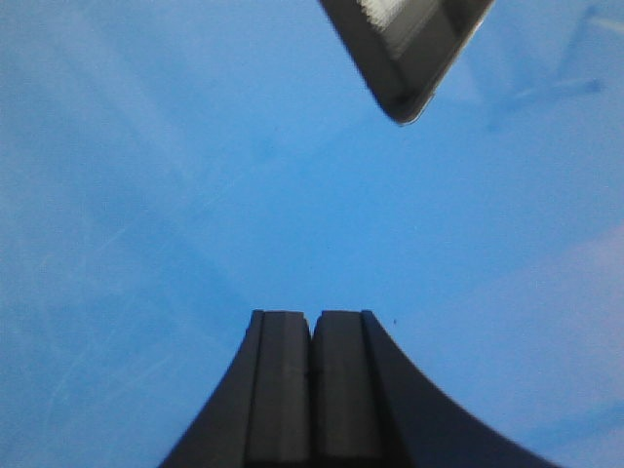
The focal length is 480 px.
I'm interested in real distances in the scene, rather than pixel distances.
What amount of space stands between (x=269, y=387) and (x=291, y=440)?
12 millimetres

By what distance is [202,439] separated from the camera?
7.1 centimetres

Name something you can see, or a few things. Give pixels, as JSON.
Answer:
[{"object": "blue door", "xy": [147, 194]}, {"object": "blurred steel handle", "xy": [409, 54]}]

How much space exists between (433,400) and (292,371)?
0.025 metres

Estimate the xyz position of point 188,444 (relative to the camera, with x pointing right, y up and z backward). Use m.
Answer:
(-0.018, -0.032, -0.070)

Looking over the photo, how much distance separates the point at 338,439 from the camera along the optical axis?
76 millimetres

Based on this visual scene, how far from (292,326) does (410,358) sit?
0.146 meters

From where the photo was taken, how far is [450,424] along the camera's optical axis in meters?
0.070

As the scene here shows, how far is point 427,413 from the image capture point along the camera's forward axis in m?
0.073

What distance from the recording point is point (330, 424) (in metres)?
0.079

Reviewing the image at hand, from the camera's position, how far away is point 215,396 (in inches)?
3.22

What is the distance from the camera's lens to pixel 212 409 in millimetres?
78

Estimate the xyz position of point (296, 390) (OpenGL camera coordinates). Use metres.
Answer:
(-0.002, -0.030, -0.084)

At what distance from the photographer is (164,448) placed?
0.721 feet

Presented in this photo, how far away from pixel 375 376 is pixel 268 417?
21mm

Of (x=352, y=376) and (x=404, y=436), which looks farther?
(x=352, y=376)
